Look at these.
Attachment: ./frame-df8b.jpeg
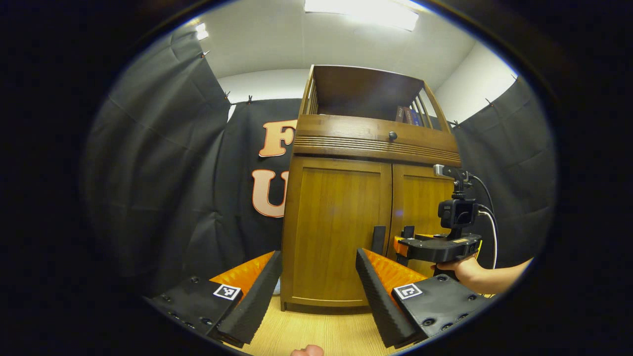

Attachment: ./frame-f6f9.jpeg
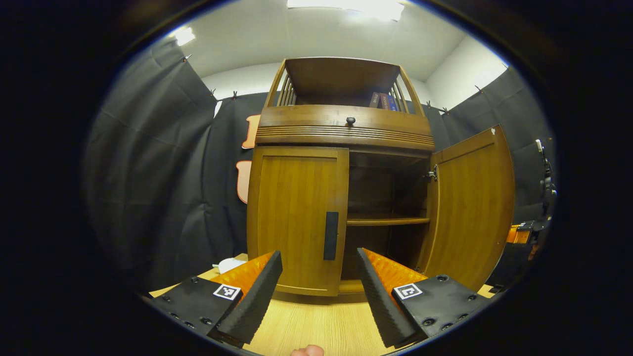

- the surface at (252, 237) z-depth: 403 mm
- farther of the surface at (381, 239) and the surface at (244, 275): the surface at (381, 239)
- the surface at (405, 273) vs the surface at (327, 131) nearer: the surface at (405, 273)
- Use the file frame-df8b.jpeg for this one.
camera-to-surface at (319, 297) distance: 345 mm
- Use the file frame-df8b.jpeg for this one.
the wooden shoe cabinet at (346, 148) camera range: 416 mm
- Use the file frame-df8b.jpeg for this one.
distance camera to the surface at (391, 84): 605 mm
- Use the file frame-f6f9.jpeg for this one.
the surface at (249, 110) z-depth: 1027 mm
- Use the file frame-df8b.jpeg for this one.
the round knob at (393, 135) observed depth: 391 mm
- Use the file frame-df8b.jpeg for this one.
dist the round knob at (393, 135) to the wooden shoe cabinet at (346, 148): 145 mm
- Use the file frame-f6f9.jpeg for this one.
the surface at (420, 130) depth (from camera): 396 mm
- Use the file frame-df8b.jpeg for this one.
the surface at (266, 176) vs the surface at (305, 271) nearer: the surface at (305, 271)
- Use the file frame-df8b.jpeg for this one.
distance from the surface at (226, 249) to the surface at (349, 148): 1037 mm
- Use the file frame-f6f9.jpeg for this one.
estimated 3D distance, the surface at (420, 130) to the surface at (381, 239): 612 mm
